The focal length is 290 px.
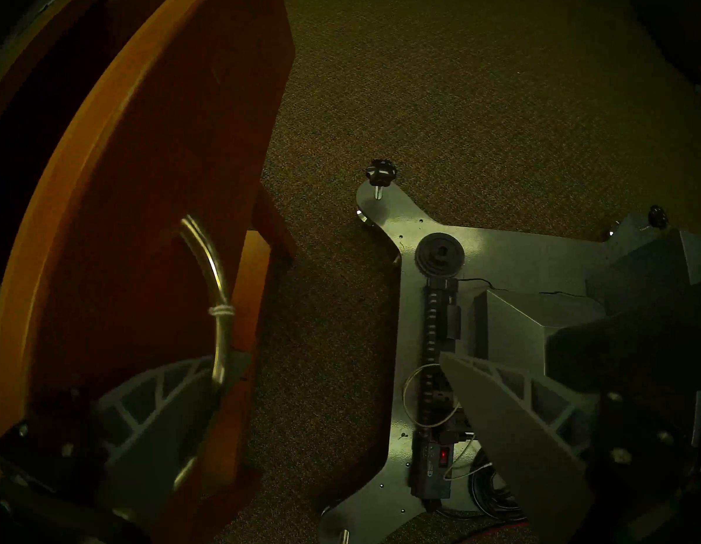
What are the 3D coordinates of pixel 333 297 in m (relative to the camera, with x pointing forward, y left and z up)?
(0.652, 0.037, -0.059)

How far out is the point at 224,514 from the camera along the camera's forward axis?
1.221 feet

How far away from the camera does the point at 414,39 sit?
0.947m

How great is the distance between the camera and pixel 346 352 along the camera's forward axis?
0.612m

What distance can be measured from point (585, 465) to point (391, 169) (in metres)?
0.557

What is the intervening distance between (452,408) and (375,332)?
23.6cm

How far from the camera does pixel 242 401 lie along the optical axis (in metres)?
0.487

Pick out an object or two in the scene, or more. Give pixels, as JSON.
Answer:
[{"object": "silver bail handle", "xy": [216, 287]}]

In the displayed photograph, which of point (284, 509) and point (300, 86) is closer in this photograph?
point (284, 509)

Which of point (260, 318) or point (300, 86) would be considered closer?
point (260, 318)

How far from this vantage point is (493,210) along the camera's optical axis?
0.707 m

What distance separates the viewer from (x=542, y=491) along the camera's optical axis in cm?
5.6

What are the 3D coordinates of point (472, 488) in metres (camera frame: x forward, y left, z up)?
(0.425, -0.210, -0.368)

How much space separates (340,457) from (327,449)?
0.101ft

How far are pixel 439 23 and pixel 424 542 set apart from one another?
1626mm

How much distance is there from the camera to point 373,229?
0.702 metres

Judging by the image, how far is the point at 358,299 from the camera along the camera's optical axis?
2.127 ft

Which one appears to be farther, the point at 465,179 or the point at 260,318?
the point at 465,179
